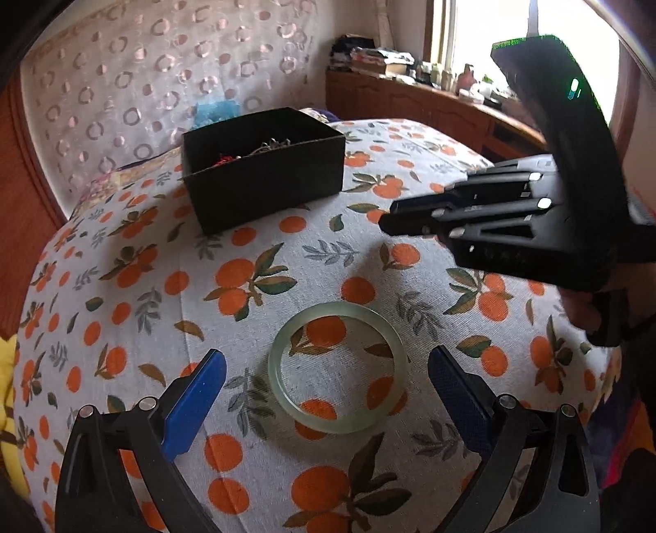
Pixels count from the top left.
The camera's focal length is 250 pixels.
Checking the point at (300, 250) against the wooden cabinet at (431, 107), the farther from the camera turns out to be the wooden cabinet at (431, 107).
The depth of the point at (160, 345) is 13 cm.
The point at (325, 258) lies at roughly 17 cm from the camera.
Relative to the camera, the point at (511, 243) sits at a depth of 8 cm.
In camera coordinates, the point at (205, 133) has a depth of 21 cm.
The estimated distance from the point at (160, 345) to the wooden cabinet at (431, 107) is 157 cm.
